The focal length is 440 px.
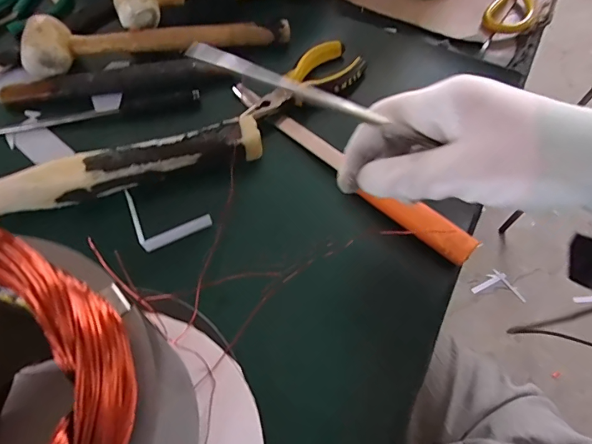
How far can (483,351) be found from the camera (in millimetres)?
1080

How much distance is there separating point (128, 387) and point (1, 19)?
1.700ft

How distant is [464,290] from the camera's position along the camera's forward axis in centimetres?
115.2

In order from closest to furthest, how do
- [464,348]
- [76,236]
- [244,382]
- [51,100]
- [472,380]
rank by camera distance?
[244,382]
[76,236]
[51,100]
[472,380]
[464,348]

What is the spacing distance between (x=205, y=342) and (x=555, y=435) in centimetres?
37.7

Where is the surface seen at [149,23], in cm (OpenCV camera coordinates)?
(-15.5, -21.1, 46.4)

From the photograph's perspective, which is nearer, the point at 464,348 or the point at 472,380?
the point at 472,380

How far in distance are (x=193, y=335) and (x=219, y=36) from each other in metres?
0.312

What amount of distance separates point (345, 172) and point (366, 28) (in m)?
0.308

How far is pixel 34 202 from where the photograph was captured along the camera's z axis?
0.357 metres

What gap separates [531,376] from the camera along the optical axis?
107.7 centimetres

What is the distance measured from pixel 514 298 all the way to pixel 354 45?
0.938m

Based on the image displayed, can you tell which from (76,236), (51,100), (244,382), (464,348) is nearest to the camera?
(244,382)

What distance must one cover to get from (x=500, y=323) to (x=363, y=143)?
1051 mm

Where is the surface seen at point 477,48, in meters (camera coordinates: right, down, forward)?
(0.199, -0.190, 0.480)

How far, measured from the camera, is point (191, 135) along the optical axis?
1.225ft

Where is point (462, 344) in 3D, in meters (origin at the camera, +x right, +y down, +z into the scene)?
(0.412, 0.303, 1.081)

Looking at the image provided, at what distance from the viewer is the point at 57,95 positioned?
16.97 inches

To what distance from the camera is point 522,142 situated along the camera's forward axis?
0.199 meters

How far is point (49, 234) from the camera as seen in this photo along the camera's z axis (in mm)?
360

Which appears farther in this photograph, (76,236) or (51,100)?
(51,100)

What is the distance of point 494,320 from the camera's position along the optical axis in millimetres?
1124
